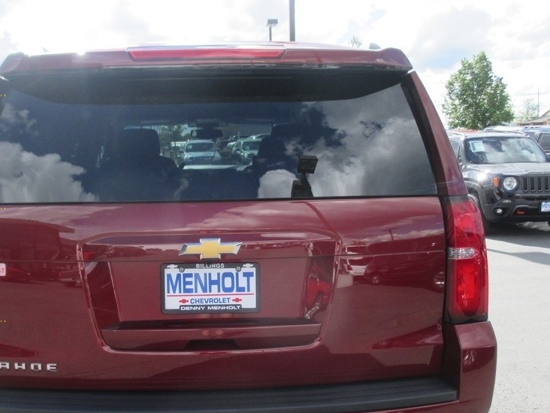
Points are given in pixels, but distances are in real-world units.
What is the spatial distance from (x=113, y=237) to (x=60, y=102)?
0.60 m

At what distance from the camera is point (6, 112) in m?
2.39

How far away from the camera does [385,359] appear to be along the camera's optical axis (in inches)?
93.9

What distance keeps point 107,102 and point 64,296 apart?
0.76 meters

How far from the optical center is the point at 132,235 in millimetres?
2223

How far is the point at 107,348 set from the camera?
2.25 metres

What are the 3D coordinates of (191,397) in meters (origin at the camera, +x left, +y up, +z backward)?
(0.30, -0.70, -2.26)

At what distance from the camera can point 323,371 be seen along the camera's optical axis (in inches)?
92.1

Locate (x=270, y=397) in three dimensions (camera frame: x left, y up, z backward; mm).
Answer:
(17, -697, -2274)

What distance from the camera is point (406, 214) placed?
94.6 inches

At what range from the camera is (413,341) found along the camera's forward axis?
2.42m

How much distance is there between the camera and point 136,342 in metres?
2.25

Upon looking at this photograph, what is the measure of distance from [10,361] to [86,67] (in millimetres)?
1131

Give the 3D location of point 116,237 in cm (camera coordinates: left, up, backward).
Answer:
(57, -11, -222)

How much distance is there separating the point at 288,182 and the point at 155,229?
1.75 feet

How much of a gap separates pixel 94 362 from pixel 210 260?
57cm

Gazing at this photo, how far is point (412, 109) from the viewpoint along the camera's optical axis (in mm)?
2585

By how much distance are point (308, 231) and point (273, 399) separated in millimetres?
623
